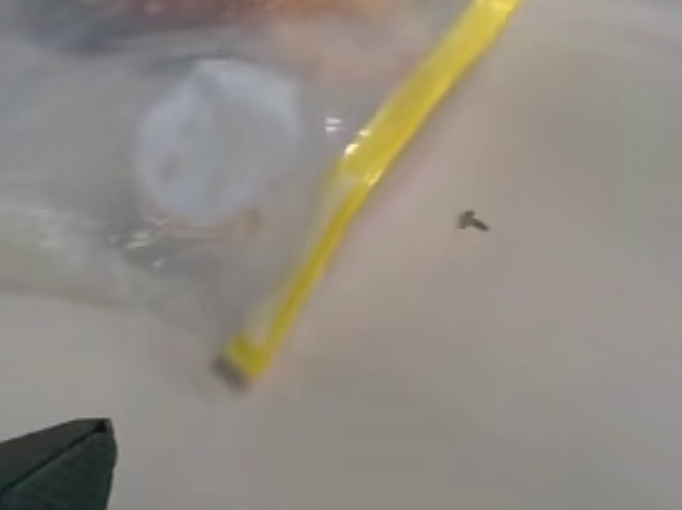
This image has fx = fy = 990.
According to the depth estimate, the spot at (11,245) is 220 millimetres from the camera.
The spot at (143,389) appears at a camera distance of 192 millimetres.
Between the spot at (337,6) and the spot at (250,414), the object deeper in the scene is the spot at (337,6).
